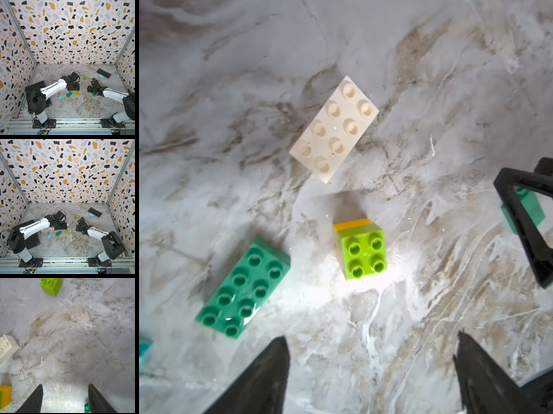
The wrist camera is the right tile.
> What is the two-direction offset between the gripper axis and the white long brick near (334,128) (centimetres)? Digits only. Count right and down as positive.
-2.7, -6.5
